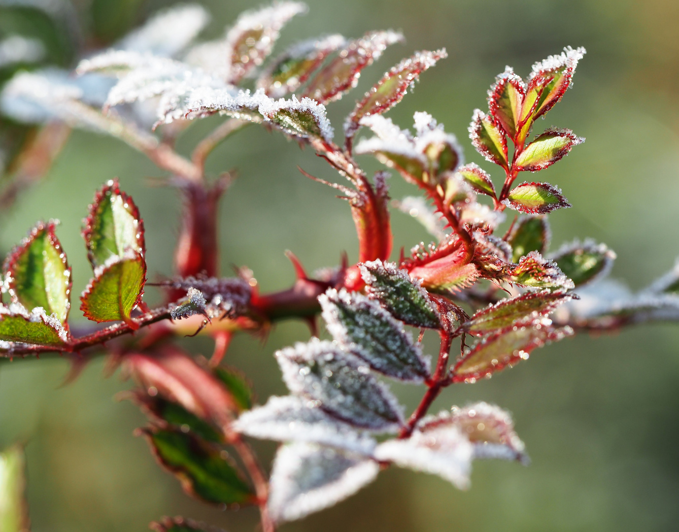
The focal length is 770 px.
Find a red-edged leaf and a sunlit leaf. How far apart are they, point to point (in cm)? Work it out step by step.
Red-edged leaf: at (505, 349), depth ~ 10.0 cm
Sunlit leaf: at (339, 384), depth ~ 9.9 cm
Offset across the image ~ 2.2 cm
Depth offset = 10.0 - 9.9 = 0.1 cm
Total distance = sqrt(offset across the image**2 + depth offset**2) = sqrt(2.2**2 + 0.1**2) = 2.2 cm
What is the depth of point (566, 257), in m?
0.130
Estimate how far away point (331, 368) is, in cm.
9.8
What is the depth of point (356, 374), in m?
0.099
